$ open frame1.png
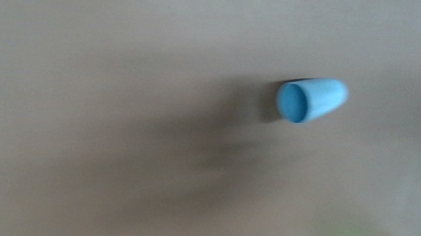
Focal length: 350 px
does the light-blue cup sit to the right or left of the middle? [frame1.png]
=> right
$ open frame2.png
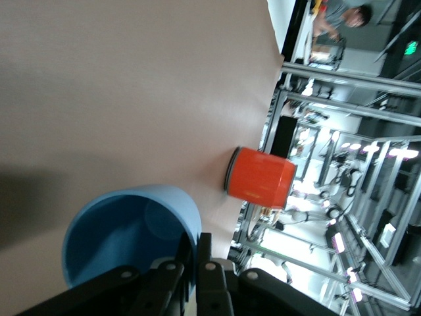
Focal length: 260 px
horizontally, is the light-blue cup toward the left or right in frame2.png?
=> left
